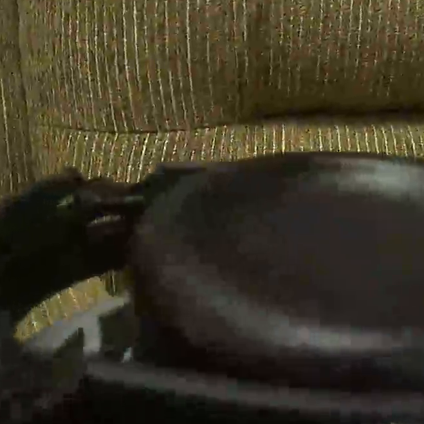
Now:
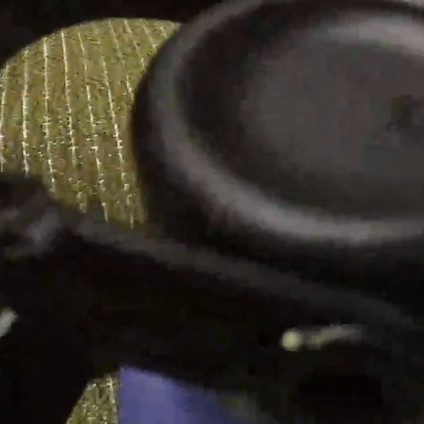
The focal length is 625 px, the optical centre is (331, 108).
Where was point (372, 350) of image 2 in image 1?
on the gripper
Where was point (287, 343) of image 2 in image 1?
on the gripper
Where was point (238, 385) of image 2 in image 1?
on the gripper
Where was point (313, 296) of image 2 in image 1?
on the gripper
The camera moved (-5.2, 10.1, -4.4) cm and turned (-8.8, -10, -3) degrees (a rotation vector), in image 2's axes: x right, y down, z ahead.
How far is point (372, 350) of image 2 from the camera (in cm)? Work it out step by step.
In image 1: it moves with the camera, so can't triangulate
Estimated depth: about 5.4 cm
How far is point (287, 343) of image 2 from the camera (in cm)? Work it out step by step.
In image 1: it moves with the camera, so can't triangulate
Estimated depth: about 5.5 cm
